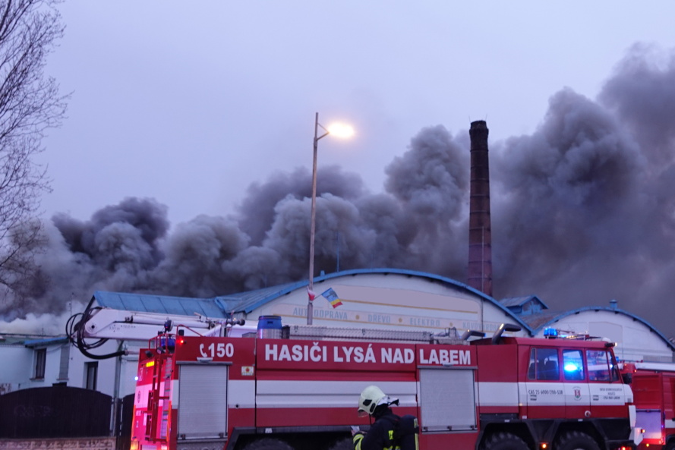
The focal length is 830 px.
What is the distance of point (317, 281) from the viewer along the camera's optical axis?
102 feet

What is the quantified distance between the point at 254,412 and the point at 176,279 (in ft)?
168

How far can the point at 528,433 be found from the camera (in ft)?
42.4

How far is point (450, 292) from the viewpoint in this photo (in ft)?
115

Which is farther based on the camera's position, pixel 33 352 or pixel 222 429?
pixel 33 352

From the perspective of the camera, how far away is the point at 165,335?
39.2 feet

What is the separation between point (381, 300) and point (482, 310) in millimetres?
5489

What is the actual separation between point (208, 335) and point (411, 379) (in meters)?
3.04

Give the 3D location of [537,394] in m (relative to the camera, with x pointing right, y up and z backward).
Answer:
(3.21, -2.73, -13.08)

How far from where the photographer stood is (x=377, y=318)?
32408 mm

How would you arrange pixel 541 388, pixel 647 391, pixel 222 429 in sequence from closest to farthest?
pixel 222 429 < pixel 541 388 < pixel 647 391

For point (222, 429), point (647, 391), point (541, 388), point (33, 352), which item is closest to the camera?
point (222, 429)

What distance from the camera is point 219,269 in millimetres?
62137

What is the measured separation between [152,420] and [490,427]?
5060 mm

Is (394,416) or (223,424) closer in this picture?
(394,416)

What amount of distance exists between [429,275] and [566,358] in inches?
800

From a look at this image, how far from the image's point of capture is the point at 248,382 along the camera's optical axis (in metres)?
11.4

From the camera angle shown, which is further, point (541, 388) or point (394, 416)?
point (541, 388)

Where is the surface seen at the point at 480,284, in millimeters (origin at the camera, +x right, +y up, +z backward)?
(7426, -3087, -42832)

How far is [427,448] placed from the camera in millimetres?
12063

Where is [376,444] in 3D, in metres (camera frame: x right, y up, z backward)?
(0.32, -1.80, -6.78)

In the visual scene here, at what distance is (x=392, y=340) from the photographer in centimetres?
1249

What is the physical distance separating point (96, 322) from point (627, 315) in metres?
37.2
